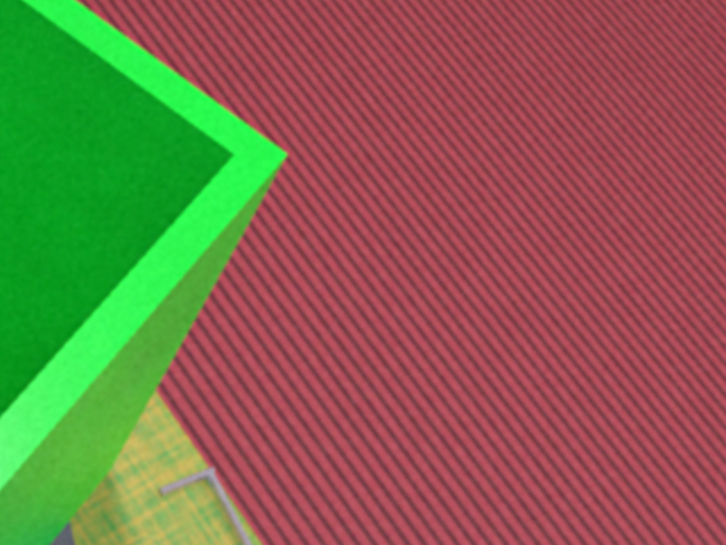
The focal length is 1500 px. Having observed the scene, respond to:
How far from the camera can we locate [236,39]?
173.9cm

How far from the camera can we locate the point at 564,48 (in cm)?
192.1

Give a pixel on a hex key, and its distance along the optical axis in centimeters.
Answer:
(236,525), 58.2 centimeters

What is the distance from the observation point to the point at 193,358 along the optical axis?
4.947ft

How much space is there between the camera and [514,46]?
6.208ft
